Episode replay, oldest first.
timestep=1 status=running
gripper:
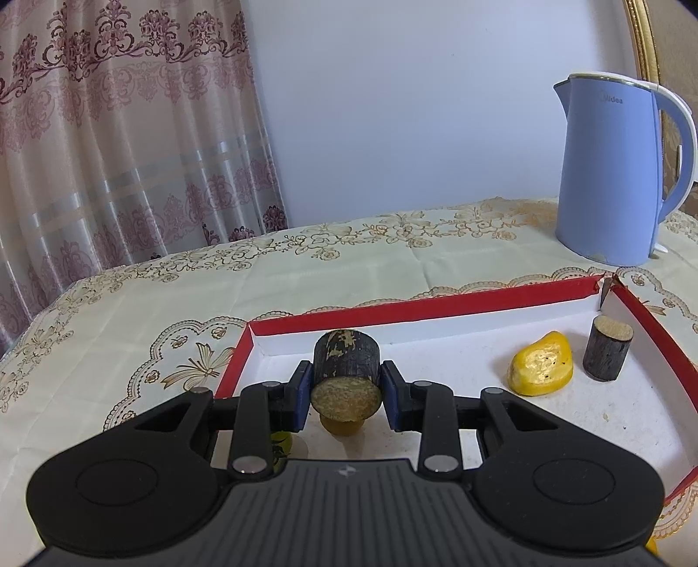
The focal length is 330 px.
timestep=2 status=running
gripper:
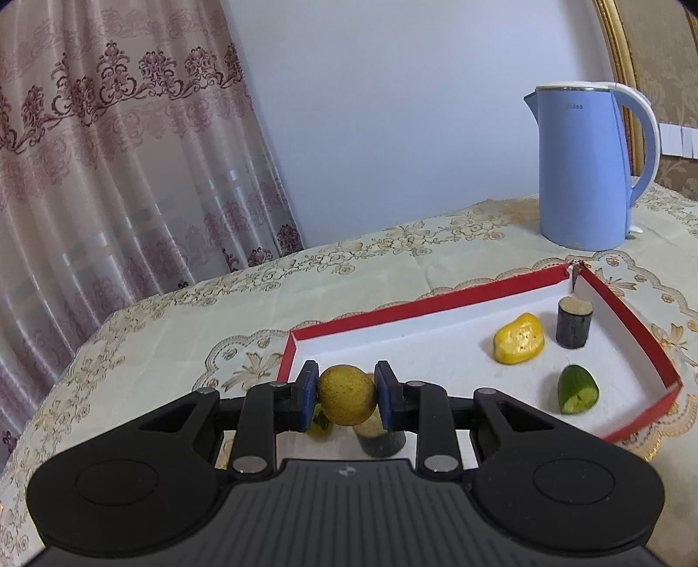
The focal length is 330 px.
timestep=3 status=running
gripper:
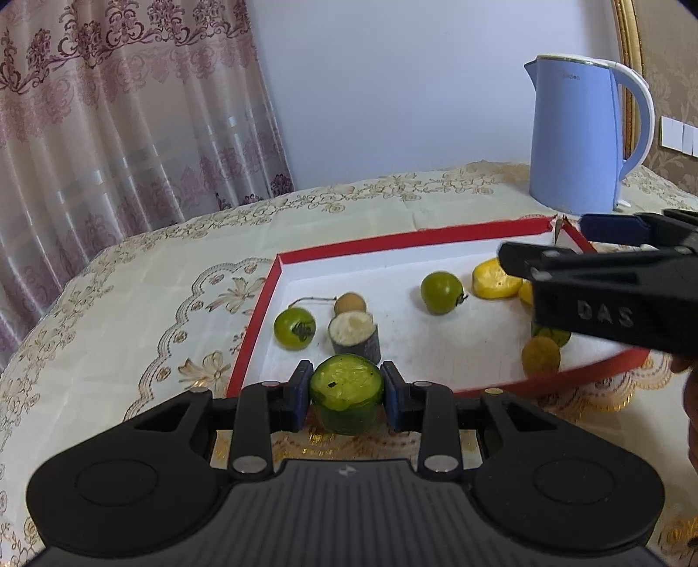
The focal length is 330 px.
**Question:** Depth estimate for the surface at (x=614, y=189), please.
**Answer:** 34.4 cm

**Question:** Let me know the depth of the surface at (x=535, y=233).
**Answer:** 31.1 cm

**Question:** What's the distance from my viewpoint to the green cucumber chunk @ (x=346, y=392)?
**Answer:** 12.0 cm

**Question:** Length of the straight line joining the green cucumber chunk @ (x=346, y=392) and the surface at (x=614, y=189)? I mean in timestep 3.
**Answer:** 49.2 cm

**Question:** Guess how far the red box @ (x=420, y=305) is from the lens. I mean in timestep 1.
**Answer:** 24.2 cm

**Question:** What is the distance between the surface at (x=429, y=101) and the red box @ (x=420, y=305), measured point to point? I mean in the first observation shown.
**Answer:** 89.7 cm

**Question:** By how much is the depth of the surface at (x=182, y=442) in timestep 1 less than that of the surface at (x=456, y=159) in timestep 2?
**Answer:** 94.6 cm

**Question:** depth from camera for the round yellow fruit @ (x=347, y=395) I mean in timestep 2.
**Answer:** 12.2 cm

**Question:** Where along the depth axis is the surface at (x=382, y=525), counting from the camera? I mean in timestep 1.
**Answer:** 4.5 cm

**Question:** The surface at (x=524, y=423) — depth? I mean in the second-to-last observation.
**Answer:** 7.8 cm

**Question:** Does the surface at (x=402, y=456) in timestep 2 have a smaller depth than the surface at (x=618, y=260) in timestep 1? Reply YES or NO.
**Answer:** YES

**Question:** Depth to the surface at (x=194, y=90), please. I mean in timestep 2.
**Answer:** 90.6 cm

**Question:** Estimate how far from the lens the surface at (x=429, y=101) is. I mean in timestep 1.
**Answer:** 87.7 cm

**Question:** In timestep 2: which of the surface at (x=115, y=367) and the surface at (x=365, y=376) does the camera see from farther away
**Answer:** The surface at (x=115, y=367)

